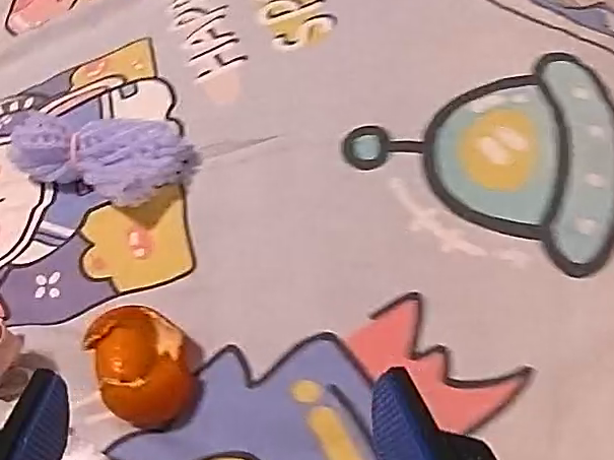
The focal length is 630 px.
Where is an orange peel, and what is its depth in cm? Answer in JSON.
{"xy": [142, 366], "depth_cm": 28.7}
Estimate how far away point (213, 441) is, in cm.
27.8
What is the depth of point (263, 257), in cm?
33.3
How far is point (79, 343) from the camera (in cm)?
33.6
